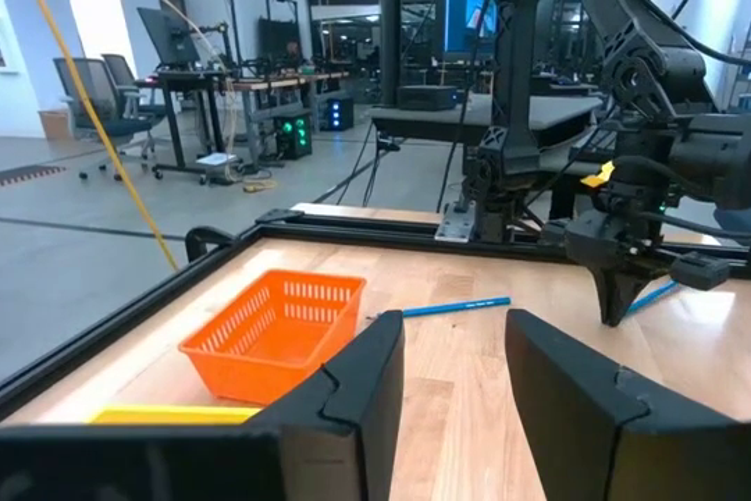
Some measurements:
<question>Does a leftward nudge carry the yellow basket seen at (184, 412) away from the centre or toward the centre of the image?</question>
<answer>away from the centre</answer>
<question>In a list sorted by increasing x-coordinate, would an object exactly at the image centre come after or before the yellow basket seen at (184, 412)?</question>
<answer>after</answer>
